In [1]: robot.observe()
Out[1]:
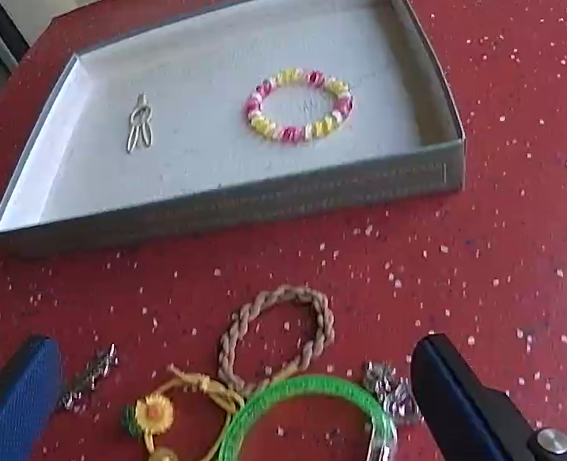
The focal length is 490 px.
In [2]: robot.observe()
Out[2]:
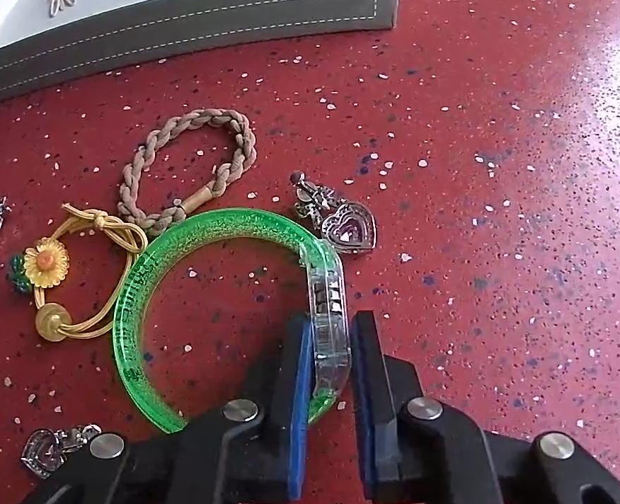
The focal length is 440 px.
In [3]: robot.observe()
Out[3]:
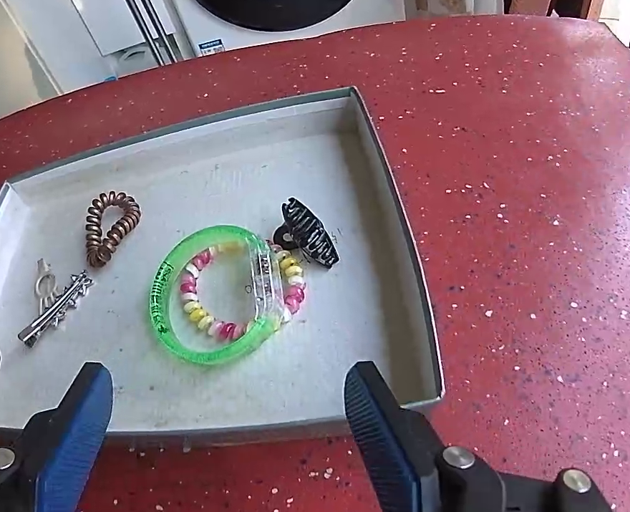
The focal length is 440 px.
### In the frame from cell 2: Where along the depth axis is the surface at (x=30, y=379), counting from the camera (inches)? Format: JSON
{"value_in": 5}

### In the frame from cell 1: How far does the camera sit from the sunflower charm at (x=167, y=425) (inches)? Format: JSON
{"value_in": 8}

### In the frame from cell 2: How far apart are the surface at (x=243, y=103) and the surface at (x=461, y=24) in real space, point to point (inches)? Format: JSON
{"value_in": 5}

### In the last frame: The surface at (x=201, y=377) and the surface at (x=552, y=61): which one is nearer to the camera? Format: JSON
{"value": "surface at (x=201, y=377)"}

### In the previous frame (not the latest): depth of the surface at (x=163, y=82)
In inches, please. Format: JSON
{"value_in": 7}

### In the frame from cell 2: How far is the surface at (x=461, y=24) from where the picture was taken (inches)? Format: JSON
{"value_in": 8}

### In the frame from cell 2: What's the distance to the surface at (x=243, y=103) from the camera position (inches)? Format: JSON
{"value_in": 7}

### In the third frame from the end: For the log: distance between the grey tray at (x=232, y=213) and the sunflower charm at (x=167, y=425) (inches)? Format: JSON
{"value_in": 5}

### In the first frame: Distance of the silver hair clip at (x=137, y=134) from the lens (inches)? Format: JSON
{"value_in": 14}

